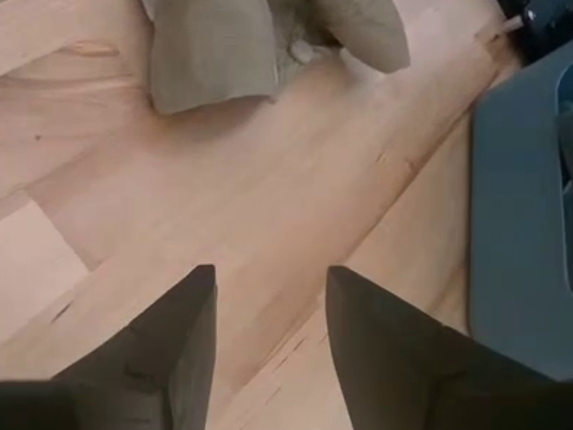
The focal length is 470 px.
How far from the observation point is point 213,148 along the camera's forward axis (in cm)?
25.5

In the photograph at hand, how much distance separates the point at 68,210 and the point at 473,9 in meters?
0.44

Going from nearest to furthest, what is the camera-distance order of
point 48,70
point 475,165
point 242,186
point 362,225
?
point 48,70 < point 242,186 < point 362,225 < point 475,165

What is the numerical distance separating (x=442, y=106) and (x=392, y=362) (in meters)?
0.37

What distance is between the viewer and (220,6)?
208mm

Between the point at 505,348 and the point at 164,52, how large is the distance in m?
0.29

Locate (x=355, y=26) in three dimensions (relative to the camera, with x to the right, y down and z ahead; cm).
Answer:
(4.1, -11.5, 29.1)

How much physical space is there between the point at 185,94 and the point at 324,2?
117 mm

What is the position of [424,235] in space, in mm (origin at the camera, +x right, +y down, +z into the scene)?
(100, 15, 358)

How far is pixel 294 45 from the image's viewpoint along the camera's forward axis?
0.29 m

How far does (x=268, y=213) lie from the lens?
0.27 m

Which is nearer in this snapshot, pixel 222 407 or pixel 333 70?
pixel 222 407

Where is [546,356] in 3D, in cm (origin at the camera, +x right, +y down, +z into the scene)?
(16.3, 9.0, 31.7)

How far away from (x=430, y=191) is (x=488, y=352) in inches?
12.39

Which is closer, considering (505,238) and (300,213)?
(300,213)

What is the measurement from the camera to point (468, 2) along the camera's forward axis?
473mm

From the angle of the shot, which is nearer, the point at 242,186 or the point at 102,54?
the point at 102,54

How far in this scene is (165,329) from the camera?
0.231ft

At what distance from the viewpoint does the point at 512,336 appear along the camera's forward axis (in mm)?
335

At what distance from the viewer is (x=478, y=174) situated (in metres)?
0.39

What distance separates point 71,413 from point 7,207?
0.600 feet

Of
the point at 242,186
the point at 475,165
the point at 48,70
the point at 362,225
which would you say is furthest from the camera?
the point at 475,165

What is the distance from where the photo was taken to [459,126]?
0.42 m
